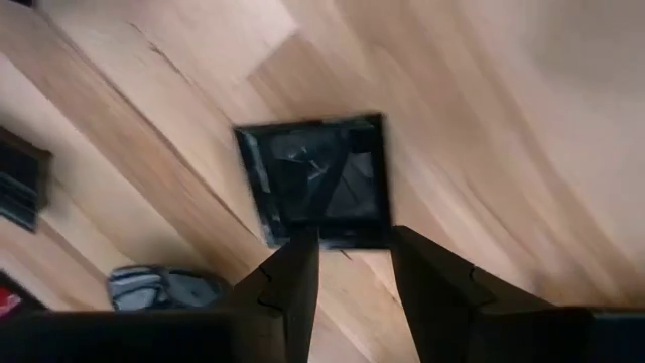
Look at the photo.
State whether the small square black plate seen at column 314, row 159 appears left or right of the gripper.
Looks like left.

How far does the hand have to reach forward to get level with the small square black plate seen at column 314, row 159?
2 inches along the approach axis.

